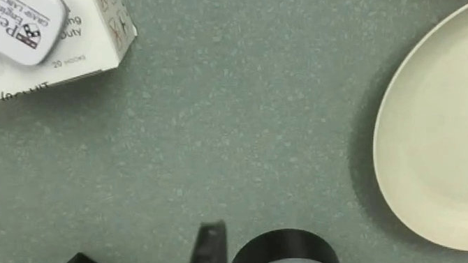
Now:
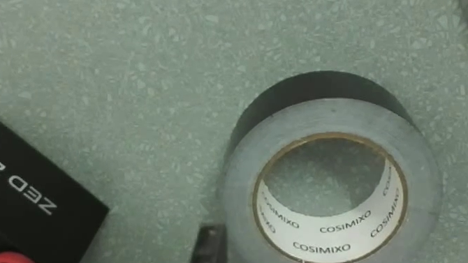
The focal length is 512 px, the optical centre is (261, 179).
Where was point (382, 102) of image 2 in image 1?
[318, 257]
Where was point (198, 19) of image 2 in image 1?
[215, 205]
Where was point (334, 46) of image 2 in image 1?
[291, 217]
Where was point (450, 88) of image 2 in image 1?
[355, 235]
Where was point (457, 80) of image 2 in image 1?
[358, 232]
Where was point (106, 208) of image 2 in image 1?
out of view
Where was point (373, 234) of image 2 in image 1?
out of view
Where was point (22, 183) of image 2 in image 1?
out of view
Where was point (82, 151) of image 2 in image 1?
out of view
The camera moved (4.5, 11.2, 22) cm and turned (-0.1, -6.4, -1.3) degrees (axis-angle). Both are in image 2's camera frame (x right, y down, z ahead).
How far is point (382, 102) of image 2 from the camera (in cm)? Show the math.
In image 1: (318, 257)
Lens distortion: small
Without the rotation = (318, 257) rotated by (0.1, 6.4, 1.3) degrees = (375, 259)
Shift in y = 259 - 102 = 157 px
Pixels from centre = 259 - 179 = 80 px
Depth = (focal length · move down - pixels from centre · move ahead) / shift = (512 · 11.2 - 80 · 22) / 157 = (5734.4 - 1760) / 157 = 3974.4 / 157 = 25.3 cm
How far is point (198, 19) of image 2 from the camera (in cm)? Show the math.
In image 1: (215, 205)
Lens distortion: small
Without the rotation = (215, 205) rotated by (0.1, 6.4, 1.3) degrees = (272, 204)
Shift in y = 204 - 19 = 185 px
Pixels from centre = 204 - 179 = 25 px
Depth = (focal length · move down - pixels from centre · move ahead) / shift = (512 · 11.2 - 25 · 22) / 185 = (5734.4 - 550) / 185 = 5184.4 / 185 = 28.0 cm
